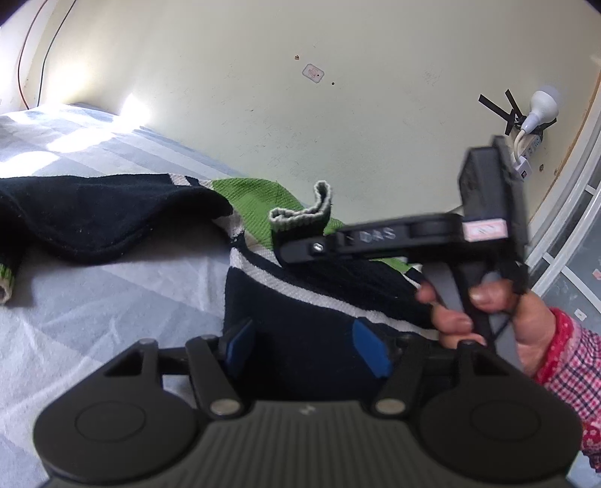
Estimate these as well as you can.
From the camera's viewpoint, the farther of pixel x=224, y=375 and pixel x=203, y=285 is pixel x=203, y=285.
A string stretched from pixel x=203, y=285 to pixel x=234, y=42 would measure 418 mm.
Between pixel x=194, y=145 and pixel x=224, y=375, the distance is 479 mm.
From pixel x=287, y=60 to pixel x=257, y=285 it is 407 mm.
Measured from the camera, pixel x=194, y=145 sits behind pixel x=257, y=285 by 253 mm.
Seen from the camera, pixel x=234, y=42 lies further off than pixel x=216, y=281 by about 151 mm.
